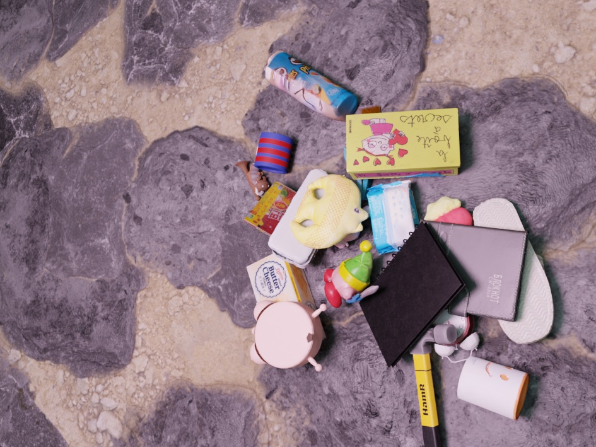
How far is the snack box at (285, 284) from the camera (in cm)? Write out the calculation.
Opposite edges: (246, 267), (316, 307)
True size ≈ 17.2 cm
Size in pixels = sqrt((316 - 246)^2 + (307 - 267)^2) = 81 px
Focal length ≈ 580 px
Depth = focal length * true size / size in pixels = 580 * 17.2 / 81 = 123.2 cm
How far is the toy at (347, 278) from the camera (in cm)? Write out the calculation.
Opposite edges: (323, 279), (373, 263)
True size ≈ 10.3 cm
Size in pixels = sqrt((373 - 323)^2 + (279 - 263)^2) = 52 px
Depth = focal length * true size / size in pixels = 580 * 10.3 / 52 = 114.9 cm
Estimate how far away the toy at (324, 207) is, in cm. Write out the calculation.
Opposite edges: (294, 217), (368, 217)
True size ≈ 14.9 cm
Size in pixels = 368 - 294 = 74 px
Depth = focal length * true size / size in pixels = 580 * 14.9 / 74 = 116.8 cm
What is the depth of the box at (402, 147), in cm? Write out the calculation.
Opposite edges: (345, 147), (459, 142)
True size ≈ 22.6 cm
Size in pixels = sqrt((459 - 345)^2 + (147 - 142)^2) = 114 px
Depth = focal length * true size / size in pixels = 580 * 22.6 / 114 = 115.0 cm
